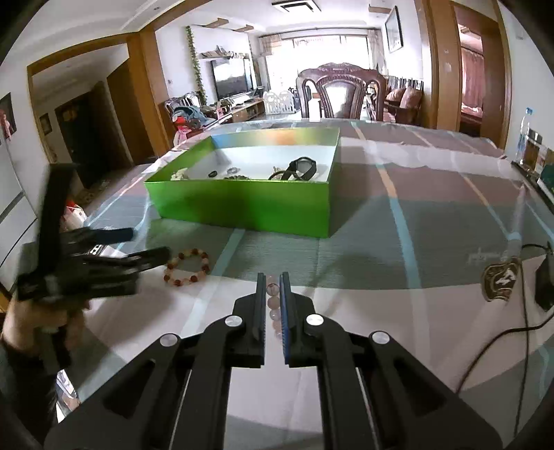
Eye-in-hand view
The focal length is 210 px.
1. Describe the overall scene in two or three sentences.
A large table with a striped covering stands in a bright room, with a green open box and a few pieces of beaded jewelry on it. A carved wooden chair is at the far end, and a window and a television are visible behind it. Black gripper parts stick into view from the bottom, and a hand holds a black device at the left.
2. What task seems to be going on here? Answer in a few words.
Picking up or sorting jewelry
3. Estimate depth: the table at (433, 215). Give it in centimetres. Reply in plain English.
Relative to the camera, the table at (433, 215) sits at a depth of 23.8cm.
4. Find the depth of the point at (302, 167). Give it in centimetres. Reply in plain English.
The camera is separated from the point at (302, 167) by 34.3cm.
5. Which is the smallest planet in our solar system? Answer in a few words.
Mercury
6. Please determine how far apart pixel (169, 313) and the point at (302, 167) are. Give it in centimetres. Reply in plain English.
As the crow flies, pixel (169, 313) to the point at (302, 167) is 28.8cm.
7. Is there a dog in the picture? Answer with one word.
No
